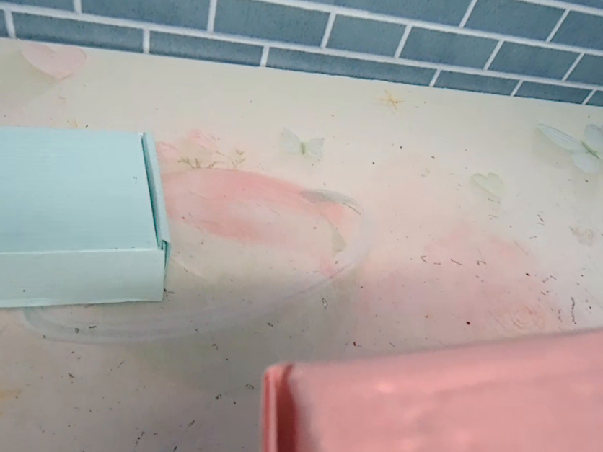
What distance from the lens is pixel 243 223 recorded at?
15.20 inches

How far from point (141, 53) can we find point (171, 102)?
0.107 meters

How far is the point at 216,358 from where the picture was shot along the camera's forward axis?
0.301m

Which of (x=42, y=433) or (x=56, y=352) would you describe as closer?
(x=42, y=433)

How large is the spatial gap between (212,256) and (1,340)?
0.146 meters

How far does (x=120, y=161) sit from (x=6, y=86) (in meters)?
0.162

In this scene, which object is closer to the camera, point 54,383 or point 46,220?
point 54,383

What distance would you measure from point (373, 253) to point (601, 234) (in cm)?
26.9

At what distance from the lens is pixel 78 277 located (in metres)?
0.287

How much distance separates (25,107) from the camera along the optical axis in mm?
407

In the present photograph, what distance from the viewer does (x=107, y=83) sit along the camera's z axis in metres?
0.454

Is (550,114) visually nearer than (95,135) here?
No

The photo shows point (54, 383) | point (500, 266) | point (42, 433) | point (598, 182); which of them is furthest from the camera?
point (598, 182)

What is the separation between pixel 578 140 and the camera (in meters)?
0.637

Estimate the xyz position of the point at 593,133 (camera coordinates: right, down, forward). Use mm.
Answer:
(361, -99, 659)

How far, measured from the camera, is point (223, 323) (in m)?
0.319

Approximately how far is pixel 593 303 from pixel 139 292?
0.390 meters

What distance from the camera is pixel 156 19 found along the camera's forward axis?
1.711 feet

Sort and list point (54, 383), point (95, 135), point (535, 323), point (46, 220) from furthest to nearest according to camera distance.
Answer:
point (535, 323) → point (95, 135) → point (46, 220) → point (54, 383)

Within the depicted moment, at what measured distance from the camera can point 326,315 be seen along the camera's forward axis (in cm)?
34.8

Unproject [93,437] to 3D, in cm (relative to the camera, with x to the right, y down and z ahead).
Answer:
(-11.5, 10.9, 24.7)

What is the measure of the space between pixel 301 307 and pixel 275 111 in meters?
0.217

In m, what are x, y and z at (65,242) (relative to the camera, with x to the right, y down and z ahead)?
(-0.138, 0.011, 0.278)
